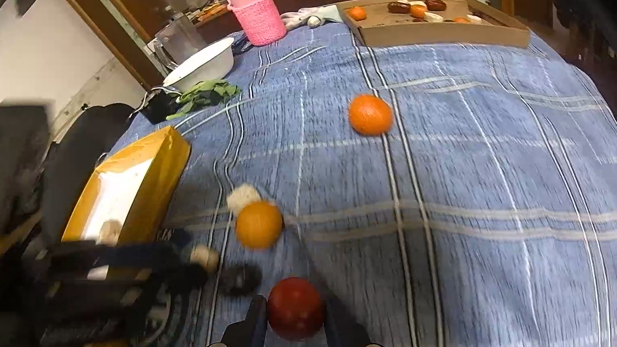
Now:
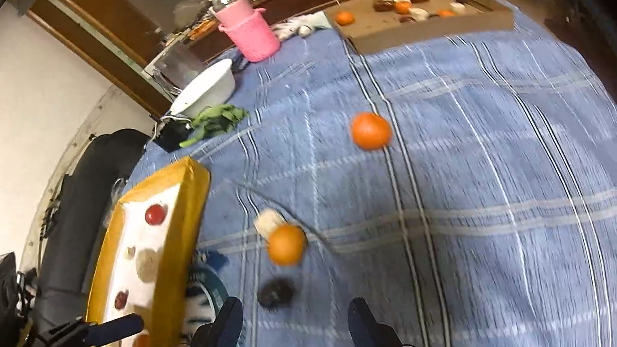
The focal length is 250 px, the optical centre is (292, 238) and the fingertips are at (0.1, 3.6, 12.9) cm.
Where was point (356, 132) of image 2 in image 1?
[353, 114]
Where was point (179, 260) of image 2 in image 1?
[141, 234]
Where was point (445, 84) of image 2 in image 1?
[455, 83]
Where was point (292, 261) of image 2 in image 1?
[263, 245]
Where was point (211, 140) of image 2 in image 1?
[198, 113]
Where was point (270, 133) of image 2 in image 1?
[260, 109]
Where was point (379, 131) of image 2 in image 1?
[380, 116]
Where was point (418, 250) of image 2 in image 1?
[414, 245]
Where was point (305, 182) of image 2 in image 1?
[290, 161]
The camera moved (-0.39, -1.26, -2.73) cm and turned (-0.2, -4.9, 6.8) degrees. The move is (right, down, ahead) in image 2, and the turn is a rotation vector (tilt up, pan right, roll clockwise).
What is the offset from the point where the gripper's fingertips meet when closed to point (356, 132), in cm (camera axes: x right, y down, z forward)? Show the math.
In image 1: (353, 114)
Lens distortion: too large to triangulate
Depth ≈ 18.9 cm
Right of the camera ≈ 5.3 cm
Down from the camera ≈ -8.8 cm
Offset = (right, down, depth) - fingertips = (5.3, -8.8, 18.9) - (0.1, 3.6, 12.9) = (5.2, -12.4, 6.0) cm
Would the fingertips close on that exact spot? no
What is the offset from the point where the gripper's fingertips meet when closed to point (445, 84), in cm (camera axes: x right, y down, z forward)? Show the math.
In image 1: (455, 83)
Lens distortion: too large to triangulate
Depth ≈ 18.3 cm
Right of the camera ≈ 15.8 cm
Down from the camera ≈ -15.9 cm
Offset = (right, down, depth) - fingertips = (15.8, -15.9, 18.3) - (0.1, 3.6, 12.9) = (15.7, -19.5, 5.4) cm
Would the fingertips close on that exact spot? no
